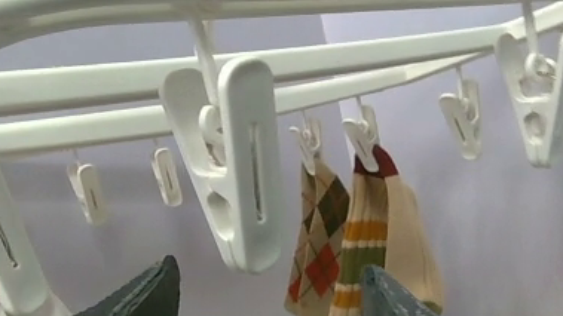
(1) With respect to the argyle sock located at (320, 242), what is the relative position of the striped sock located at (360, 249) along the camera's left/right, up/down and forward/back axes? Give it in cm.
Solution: Right 3.0 cm, down 0.2 cm, back 6.5 cm
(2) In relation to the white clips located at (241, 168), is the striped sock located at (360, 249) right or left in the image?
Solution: Right
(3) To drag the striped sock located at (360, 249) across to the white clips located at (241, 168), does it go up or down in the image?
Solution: Up
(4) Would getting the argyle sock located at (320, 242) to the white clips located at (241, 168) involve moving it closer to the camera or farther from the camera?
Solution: Closer
